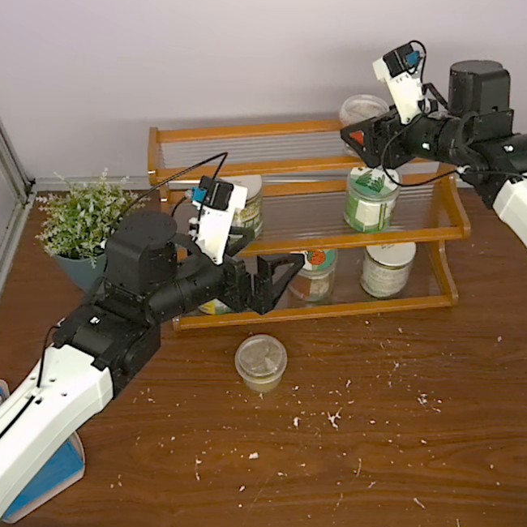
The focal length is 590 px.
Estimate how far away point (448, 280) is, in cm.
103.4
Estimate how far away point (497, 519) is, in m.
0.821
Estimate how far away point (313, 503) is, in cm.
83.3
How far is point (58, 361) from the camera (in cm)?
53.0
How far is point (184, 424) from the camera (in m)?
0.905
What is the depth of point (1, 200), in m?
1.241
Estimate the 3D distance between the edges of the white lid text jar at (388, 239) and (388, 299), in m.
0.113
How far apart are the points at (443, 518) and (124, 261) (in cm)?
59.1
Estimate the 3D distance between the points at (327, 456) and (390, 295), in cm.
29.5
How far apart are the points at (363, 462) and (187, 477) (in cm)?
25.9
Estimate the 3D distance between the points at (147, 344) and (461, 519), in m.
0.538
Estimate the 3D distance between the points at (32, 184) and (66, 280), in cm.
33.2
